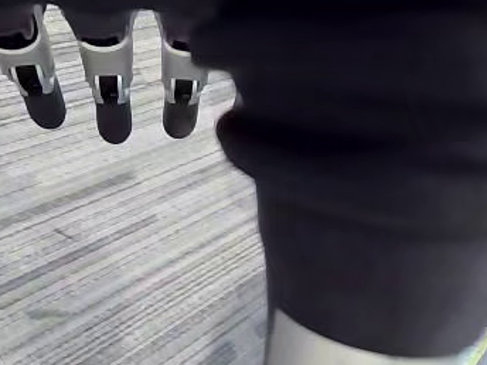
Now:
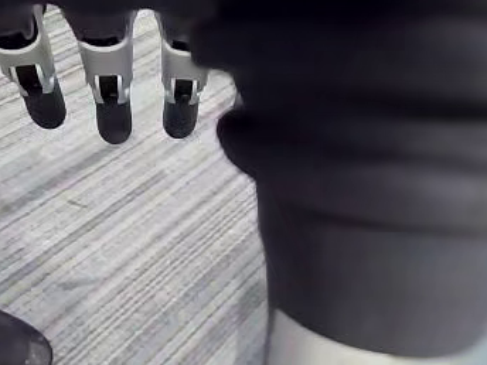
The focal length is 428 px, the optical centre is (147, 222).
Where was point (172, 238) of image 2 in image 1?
[149, 283]
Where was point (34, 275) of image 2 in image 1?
[4, 298]
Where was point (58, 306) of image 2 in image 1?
[21, 334]
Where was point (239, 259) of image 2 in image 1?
[214, 316]
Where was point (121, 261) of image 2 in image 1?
[94, 298]
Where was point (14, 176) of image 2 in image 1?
[5, 195]
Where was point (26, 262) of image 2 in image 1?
out of view
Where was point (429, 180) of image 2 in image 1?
on the gripper
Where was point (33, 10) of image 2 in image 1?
on the gripper
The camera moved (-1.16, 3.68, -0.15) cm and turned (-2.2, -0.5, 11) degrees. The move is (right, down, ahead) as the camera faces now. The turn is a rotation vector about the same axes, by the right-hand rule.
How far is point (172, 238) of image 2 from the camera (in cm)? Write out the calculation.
Same point in image 1: (149, 283)
Lens distortion: small
Corrected for the turn = (149, 283) rotated by (2.2, 0.5, -11) degrees = (163, 265)
Parallax in y = 265 - 238 = 27 px
Pixels from centre = 265 - 222 = 43 px
Depth = (focal length * move down - pixels from centre * move ahead) / parallax = (428 * 3.68 - 43 * (-0.15)) / 27 = (1575.04 - (-6.45)) / 27 = 1581.49 / 27 = 58.6 cm
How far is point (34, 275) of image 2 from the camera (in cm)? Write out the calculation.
Same point in image 1: (4, 298)
Lens distortion: small
Corrected for the turn = (4, 298) rotated by (2.2, 0.5, -11) degrees = (25, 306)
Parallax in y = 306 - 275 = 31 px
Pixels from centre = 306 - 222 = 84 px
Depth = (focal length * move down - pixels from centre * move ahead) / parallax = (428 * 3.68 - 84 * (-0.15)) / 31 = (1575.04 - (-12.6)) / 31 = 1587.64 / 31 = 51.2 cm
